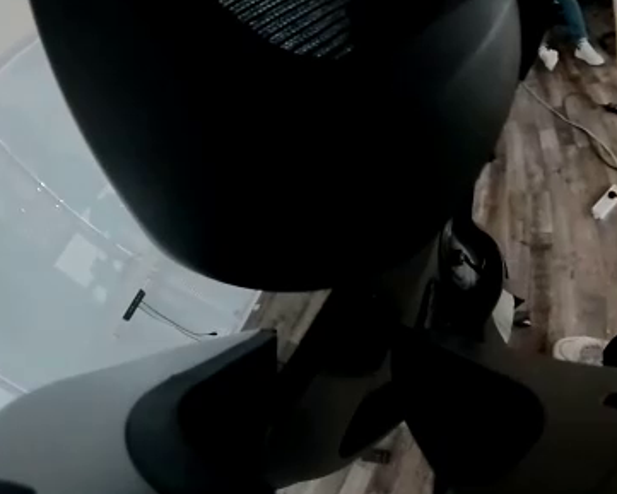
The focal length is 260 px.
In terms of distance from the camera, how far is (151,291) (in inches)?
61.04

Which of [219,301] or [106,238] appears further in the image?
[219,301]

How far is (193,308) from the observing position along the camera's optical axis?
172.8 centimetres

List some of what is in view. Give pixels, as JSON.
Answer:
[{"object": "backrest", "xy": [270, 4]}]

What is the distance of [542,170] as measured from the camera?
96.8cm

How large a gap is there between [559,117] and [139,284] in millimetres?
2784

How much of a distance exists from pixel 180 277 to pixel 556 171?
2.29 m

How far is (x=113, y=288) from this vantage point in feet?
4.62

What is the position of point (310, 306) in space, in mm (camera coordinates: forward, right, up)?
(1651, 8, -384)

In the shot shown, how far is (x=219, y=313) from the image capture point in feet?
6.05

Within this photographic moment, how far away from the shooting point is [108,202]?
4.470 feet

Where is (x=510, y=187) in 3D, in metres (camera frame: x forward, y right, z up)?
(1.072, 1.040, 0.288)

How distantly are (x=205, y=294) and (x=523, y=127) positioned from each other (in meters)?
2.38

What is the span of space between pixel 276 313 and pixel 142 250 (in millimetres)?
975

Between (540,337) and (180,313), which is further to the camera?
(180,313)

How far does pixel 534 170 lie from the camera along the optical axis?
1005 millimetres

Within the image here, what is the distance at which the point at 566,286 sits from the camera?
2.326 ft

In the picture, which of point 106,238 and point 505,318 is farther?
point 106,238
